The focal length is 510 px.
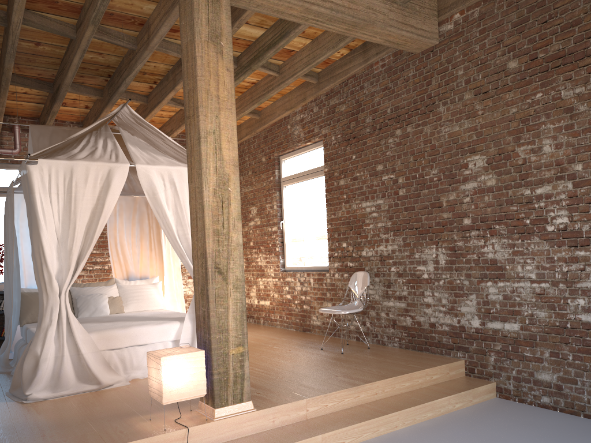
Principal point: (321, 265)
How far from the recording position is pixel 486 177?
475 centimetres

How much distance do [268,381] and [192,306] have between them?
1.35 m

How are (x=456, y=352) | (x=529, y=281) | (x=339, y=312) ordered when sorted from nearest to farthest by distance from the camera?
(x=529, y=281)
(x=456, y=352)
(x=339, y=312)

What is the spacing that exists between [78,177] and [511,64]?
4002mm

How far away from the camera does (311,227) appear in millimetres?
7326

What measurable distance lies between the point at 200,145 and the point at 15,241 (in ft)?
11.6

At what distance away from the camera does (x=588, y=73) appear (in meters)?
3.93

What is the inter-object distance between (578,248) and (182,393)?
323cm

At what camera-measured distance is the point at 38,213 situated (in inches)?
174

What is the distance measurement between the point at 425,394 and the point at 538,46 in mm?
3114

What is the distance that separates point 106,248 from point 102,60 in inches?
126

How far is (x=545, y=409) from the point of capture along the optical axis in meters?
4.37

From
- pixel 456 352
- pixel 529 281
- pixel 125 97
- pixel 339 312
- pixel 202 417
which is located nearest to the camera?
pixel 202 417

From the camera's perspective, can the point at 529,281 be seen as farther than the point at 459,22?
No

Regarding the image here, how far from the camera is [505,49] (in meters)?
4.52

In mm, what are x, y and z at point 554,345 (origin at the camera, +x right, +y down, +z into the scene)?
(1968, 671, 4284)

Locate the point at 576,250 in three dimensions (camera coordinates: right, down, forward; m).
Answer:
(2.05, -0.12, 4.09)

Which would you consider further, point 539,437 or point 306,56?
point 306,56

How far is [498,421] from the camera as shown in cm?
413

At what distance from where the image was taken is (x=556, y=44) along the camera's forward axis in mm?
4130

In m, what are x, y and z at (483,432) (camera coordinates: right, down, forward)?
(1.26, 1.28, 3.90)

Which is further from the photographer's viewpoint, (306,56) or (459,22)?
(306,56)

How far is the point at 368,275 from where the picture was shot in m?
5.99
